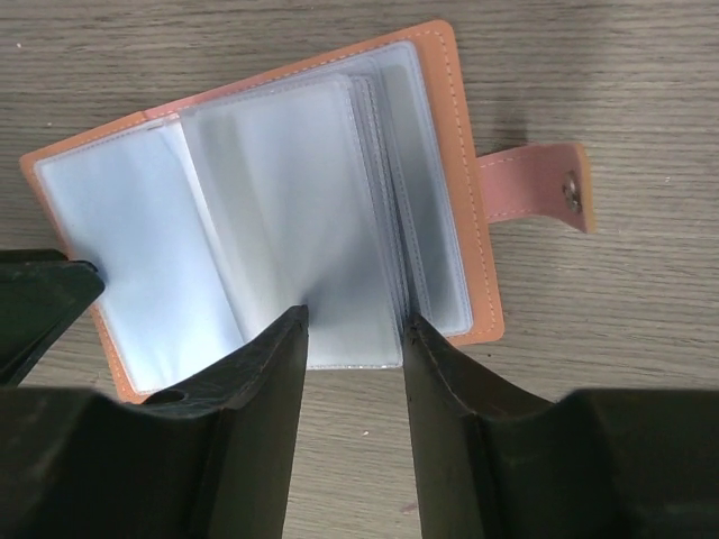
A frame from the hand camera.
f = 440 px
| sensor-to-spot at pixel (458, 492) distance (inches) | 3 |
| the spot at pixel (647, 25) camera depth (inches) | 5 |
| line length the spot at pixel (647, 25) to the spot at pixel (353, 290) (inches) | 4 |
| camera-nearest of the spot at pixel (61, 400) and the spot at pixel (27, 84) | spot at pixel (61, 400) |
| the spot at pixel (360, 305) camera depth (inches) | 6 |
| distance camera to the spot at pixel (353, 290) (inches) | 6 |
